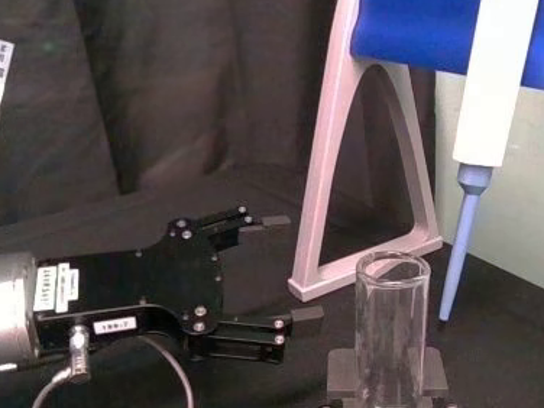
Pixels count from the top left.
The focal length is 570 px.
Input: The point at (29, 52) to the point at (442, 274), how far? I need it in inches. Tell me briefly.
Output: The distance of the point at (29, 52) from the point at (442, 274) is about 19.8 inches.
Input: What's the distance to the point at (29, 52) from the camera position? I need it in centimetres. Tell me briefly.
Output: Seen from the camera, the point at (29, 52) lies at a depth of 65.6 centimetres.
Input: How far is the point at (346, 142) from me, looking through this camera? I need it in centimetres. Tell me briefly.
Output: The z-distance from the camera to the point at (346, 142) is 94.1 centimetres.
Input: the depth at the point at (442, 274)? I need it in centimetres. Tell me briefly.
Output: The range from the camera to the point at (442, 274) is 52.8 centimetres.
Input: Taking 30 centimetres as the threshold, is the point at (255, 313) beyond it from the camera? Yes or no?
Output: Yes
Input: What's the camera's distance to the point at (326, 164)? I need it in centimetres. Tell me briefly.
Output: The distance from the camera to the point at (326, 164) is 47.1 centimetres.
